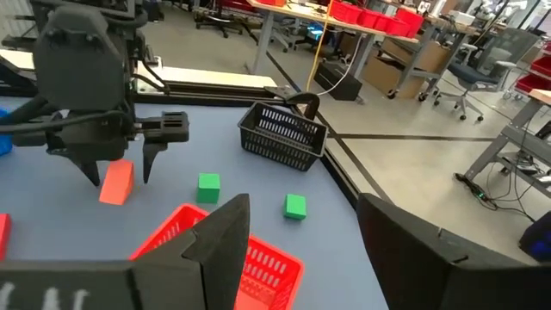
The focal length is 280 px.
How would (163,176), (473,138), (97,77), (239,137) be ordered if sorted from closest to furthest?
(97,77)
(163,176)
(239,137)
(473,138)

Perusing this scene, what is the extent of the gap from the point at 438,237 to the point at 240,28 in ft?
14.03

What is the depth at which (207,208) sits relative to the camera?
386 millimetres

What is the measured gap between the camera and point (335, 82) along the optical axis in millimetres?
2979

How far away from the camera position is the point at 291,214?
0.40 m

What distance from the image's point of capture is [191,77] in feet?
2.17

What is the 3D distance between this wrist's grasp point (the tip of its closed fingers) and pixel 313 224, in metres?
0.32

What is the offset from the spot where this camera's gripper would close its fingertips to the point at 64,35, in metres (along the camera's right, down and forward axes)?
(-0.165, -0.107, 0.092)

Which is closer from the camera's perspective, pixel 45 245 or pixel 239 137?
pixel 45 245

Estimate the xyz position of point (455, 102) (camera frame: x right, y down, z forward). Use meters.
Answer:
(2.427, -0.725, 3.729)

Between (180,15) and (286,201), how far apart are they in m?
4.16

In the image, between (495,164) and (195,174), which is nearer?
(195,174)

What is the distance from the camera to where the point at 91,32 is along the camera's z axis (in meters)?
0.21

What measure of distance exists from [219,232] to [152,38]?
337.0cm

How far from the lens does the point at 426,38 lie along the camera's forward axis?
2.89 meters

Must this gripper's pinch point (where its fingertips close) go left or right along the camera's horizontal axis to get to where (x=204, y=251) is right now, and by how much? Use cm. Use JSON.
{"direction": "left", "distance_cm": 2.6}

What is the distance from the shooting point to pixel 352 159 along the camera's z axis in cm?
209.4

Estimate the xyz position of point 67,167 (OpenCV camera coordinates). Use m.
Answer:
(-0.284, 0.015, 0.376)

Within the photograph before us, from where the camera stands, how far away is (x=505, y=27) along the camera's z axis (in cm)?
300.6

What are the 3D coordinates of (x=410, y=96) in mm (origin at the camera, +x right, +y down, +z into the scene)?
(1694, -765, 3502)

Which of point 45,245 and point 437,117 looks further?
point 437,117

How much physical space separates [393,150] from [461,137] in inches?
47.23

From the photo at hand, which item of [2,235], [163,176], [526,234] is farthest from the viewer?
[526,234]

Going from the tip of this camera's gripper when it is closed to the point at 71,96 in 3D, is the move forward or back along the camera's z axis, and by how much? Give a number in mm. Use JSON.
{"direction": "forward", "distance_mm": 114}

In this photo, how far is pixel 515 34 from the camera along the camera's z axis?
297.8cm

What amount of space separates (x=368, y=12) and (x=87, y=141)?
266.6 cm

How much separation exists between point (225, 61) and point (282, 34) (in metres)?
1.33
